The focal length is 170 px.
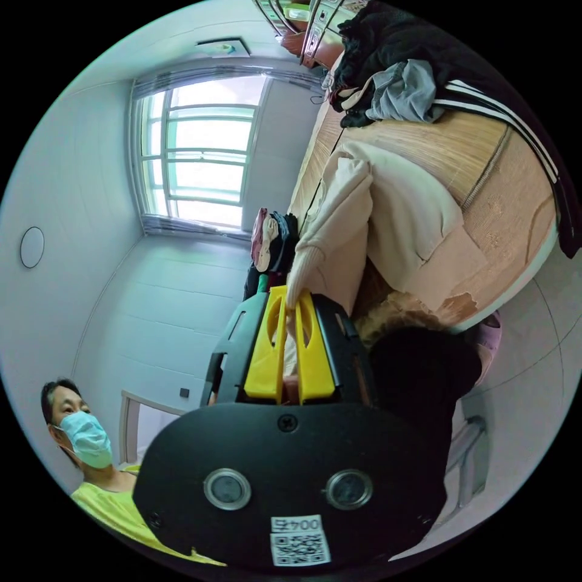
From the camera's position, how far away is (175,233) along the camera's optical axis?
2645 millimetres

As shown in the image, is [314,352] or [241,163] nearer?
[314,352]

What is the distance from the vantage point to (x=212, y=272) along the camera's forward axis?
97.97 inches

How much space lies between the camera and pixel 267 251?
1044 mm

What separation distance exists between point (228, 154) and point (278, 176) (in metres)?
0.800

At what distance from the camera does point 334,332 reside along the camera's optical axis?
8.2 centimetres

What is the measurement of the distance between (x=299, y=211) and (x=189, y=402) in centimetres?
218.2

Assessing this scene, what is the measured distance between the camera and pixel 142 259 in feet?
7.466

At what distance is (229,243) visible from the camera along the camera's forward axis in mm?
2878

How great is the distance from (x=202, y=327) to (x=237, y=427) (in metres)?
2.271

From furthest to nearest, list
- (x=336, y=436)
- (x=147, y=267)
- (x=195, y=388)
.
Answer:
(x=147, y=267)
(x=195, y=388)
(x=336, y=436)

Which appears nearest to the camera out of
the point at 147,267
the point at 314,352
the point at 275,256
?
the point at 314,352

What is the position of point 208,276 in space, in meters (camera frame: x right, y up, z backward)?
(-1.215, 0.293, -2.438)

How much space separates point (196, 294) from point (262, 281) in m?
1.561

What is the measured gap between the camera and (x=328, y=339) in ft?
0.260

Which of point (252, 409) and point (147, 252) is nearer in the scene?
point (252, 409)

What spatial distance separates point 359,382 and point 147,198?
3.844 m

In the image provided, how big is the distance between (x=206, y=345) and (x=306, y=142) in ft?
9.182

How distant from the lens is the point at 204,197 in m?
2.344

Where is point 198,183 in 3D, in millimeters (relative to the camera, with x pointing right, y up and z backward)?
(-1442, 1795, -2170)

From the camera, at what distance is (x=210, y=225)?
2.623 meters

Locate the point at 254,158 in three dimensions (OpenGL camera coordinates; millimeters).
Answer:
(-444, 1822, -1823)

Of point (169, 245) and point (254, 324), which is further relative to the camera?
point (169, 245)
